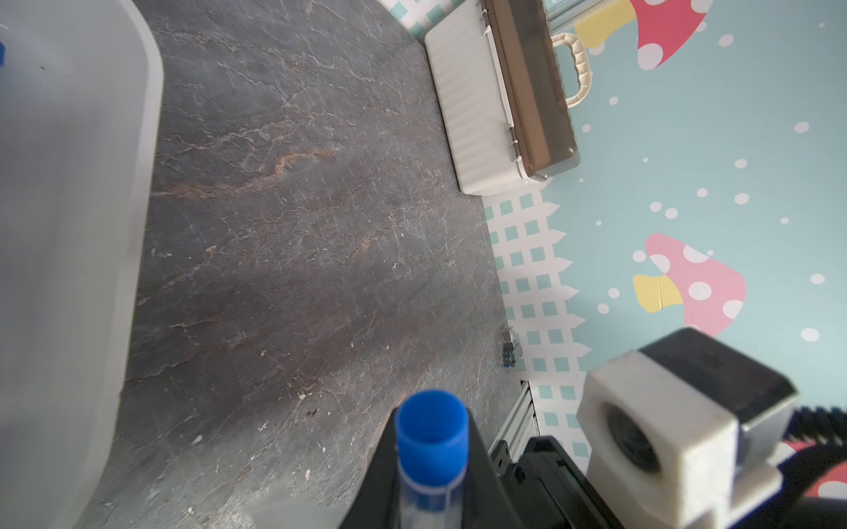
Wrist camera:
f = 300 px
<question>What's the depth of the outermost tube at pixel [430, 421] in this frame? Answer in a sentence.</question>
<answer>The outermost tube at pixel [430, 421] appears at a camera distance of 6.6 cm.</answer>
<question>Not the length, the width: how wide is the outermost tube at pixel [430, 421]? Answer in a sentence.</question>
<answer>To fit around the outermost tube at pixel [430, 421], the fingers should spread 1.6 cm.</answer>
